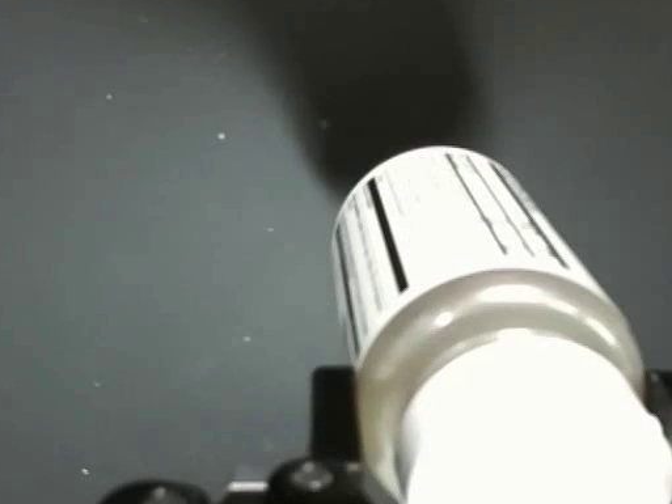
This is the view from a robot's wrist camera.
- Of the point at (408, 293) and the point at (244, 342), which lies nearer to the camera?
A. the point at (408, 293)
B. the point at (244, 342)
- A.
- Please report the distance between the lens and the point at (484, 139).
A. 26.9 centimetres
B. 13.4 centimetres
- A.
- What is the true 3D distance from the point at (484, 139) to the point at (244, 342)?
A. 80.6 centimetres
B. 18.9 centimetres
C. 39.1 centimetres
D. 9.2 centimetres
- D.
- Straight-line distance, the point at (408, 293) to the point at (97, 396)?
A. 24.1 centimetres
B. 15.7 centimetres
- B.
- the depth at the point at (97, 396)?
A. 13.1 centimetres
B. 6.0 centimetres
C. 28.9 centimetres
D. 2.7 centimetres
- C.
